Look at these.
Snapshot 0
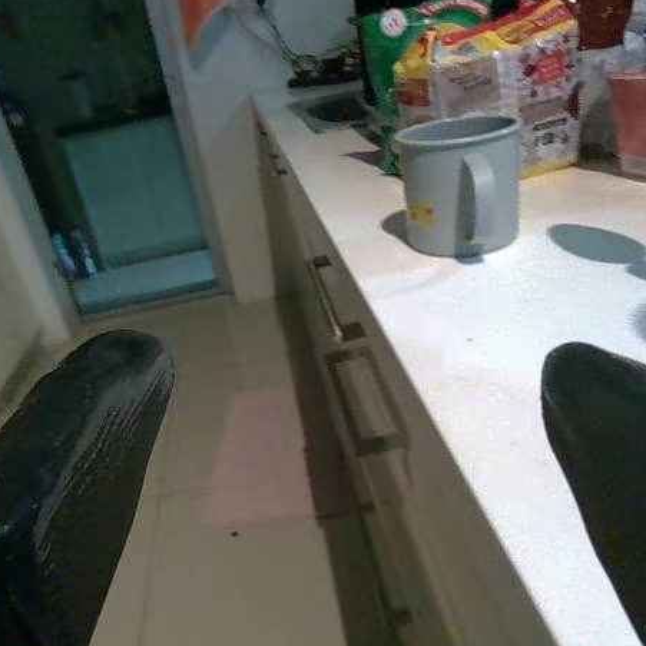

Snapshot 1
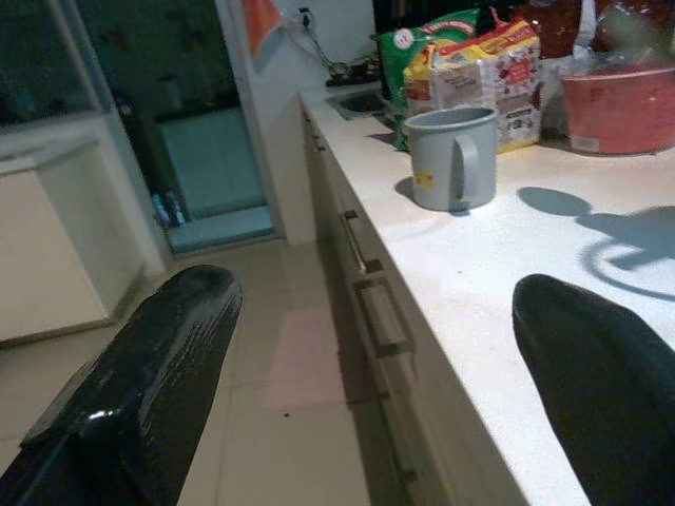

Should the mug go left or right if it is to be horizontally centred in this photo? left
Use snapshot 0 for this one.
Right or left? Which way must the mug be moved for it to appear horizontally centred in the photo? left
